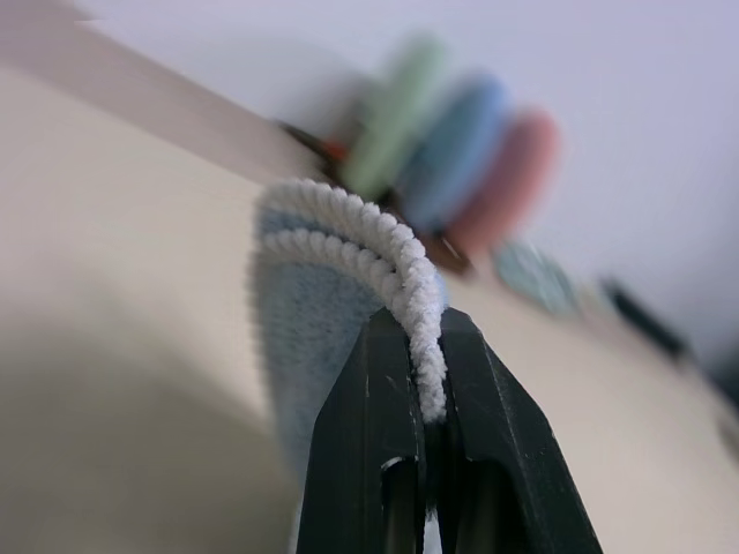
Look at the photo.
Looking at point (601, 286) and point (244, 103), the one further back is point (601, 286).
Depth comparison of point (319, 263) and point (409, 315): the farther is point (319, 263).
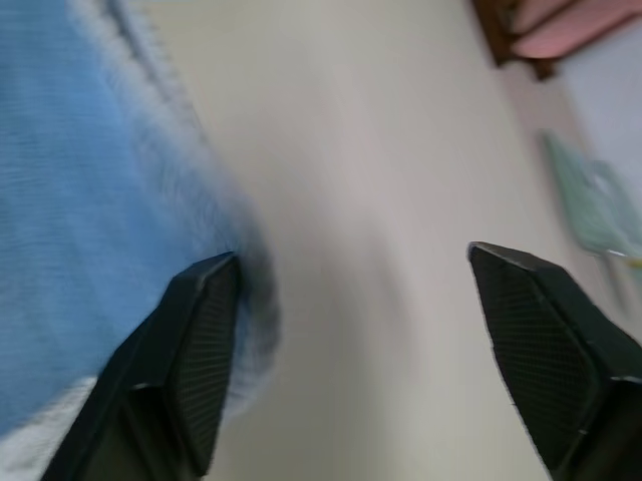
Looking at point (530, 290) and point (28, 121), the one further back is point (28, 121).
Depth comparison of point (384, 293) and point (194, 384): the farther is point (384, 293).
